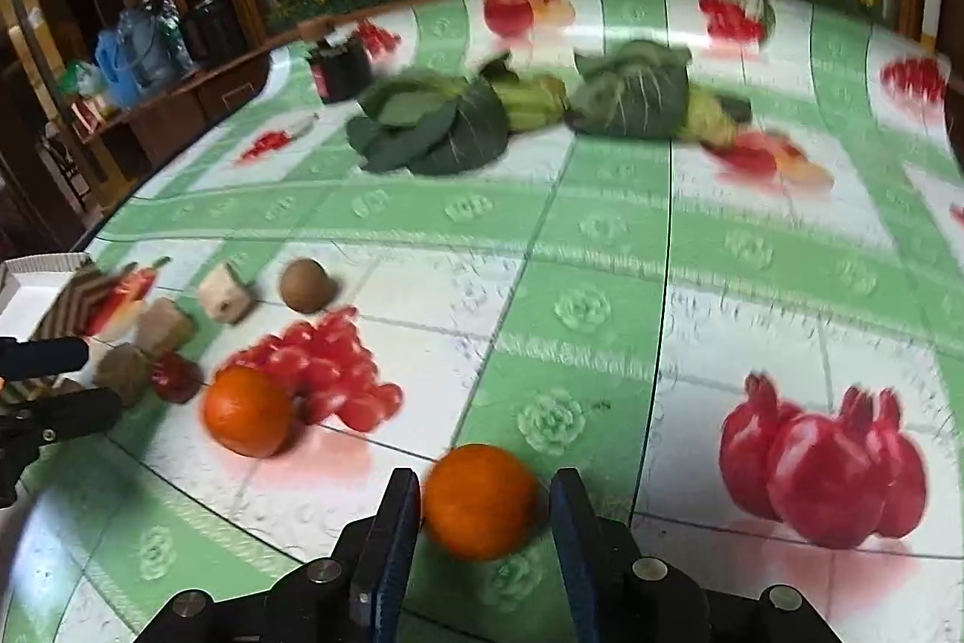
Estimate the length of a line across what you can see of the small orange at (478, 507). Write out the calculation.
Real span ≈ 3.0 cm
Edge pixels: (443, 549), (519, 460)
Apparent span = √((519 - 443)² + (549 - 460)²) = 117 px
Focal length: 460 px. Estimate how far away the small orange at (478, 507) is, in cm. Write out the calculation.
Depth = focal length × real span / apparent span = 460 × 3.0 / 117 = 11.8 cm
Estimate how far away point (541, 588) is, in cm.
11.5
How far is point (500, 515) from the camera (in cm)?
10.8
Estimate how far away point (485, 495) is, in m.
0.109
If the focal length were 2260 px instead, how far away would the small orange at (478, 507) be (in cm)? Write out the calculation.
Depth = focal length × real span / apparent span = 2260 × 3.0 / 117 = 57.9 cm
